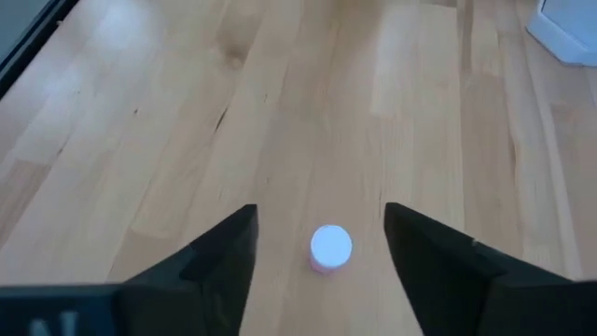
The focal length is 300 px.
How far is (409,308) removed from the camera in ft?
0.76

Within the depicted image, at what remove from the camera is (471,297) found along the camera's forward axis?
0.215 feet

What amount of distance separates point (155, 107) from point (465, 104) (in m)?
0.32

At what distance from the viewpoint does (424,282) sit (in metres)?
0.08

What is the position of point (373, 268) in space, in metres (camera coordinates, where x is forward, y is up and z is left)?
(0.245, -0.082, -0.062)

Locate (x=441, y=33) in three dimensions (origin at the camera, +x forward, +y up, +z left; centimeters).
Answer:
(36.2, 16.1, -17.5)

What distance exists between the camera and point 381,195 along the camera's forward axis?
272mm

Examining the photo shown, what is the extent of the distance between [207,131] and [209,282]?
25.6 centimetres

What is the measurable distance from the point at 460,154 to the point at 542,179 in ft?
0.25

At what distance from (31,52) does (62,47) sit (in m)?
0.03

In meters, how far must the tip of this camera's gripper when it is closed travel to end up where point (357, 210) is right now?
0.16

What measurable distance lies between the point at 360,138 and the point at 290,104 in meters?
0.08

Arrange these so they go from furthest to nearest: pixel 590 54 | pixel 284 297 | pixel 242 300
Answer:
pixel 590 54 → pixel 284 297 → pixel 242 300

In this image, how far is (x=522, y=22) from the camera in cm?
37.2

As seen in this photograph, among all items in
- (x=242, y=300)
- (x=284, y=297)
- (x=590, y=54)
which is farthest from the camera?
(x=590, y=54)

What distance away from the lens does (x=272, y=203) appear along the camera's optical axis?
0.27 meters

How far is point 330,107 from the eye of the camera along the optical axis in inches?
12.29

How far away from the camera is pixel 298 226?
25.9cm

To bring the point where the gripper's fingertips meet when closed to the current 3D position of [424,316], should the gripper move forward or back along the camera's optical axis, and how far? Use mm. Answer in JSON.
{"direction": "back", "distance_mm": 24}

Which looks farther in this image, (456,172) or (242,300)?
(456,172)

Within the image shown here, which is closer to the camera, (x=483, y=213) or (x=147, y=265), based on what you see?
(x=147, y=265)

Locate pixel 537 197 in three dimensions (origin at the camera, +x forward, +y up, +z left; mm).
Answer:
(273, -28, -220)

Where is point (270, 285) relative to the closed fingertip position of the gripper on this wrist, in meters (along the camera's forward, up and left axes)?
(0.129, -0.075, 0.032)

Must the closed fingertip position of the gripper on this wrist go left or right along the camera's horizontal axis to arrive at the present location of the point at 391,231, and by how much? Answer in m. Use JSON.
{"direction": "right", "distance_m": 0.023}

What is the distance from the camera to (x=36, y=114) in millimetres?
304

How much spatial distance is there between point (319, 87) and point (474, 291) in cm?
28.2

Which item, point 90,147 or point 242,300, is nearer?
point 242,300
